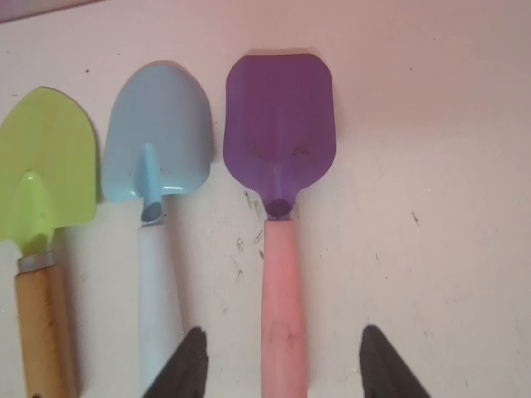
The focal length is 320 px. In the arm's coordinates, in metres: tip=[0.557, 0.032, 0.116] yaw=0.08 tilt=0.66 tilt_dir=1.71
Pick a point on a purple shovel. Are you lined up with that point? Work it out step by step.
Purple shovel: pixel (280, 125)
Spot straight below the gripper: (289, 295)
Error right in the image ≈ -0.005 m
Error up in the image ≈ 0.088 m
Image right, in the arm's axes = (cos(yaw), sin(yaw)) = (cos(0.08), sin(0.08)) = (0.997, 0.080)
Image up, in the arm's axes = (-sin(yaw), cos(yaw)) = (-0.080, 0.997)
Move = error right * image right + error up * image up = -0.005 * (0.997, 0.080) + 0.088 * (-0.080, 0.997) = (-0.012, 0.087) m
Goal = tip + move = (0.557, 0.032) + (-0.012, 0.087) = (0.545, 0.119) m
Length of the move = sqrt((-0.012)^2 + 0.087^2) = 0.088 m
Lined up (within 0.02 m)? 0.088 >= 0.02, so no
